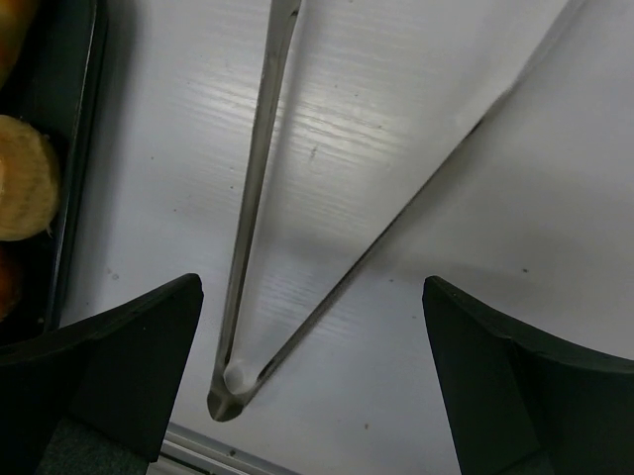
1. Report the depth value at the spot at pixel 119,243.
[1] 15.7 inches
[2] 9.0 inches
2
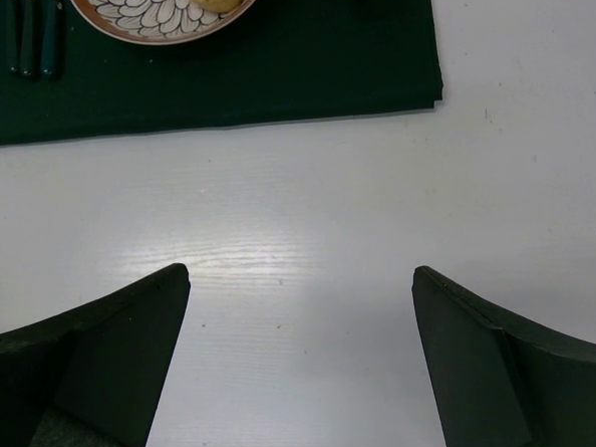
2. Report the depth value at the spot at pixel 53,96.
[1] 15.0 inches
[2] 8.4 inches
1
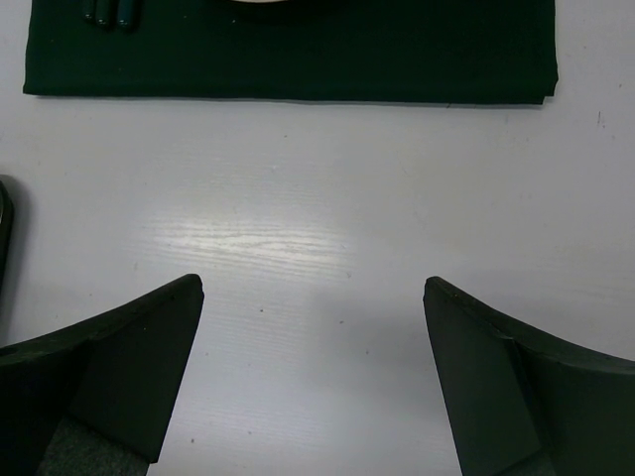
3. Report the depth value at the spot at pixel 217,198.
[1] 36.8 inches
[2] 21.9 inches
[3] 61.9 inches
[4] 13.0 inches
4
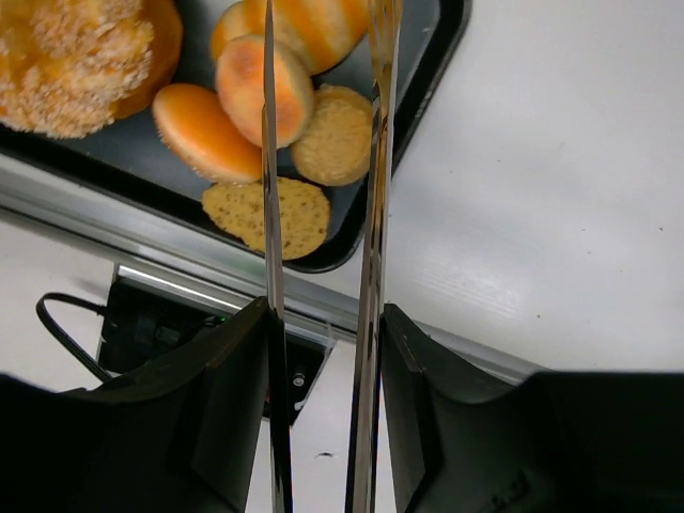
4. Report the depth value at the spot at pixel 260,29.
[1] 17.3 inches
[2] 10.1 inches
2
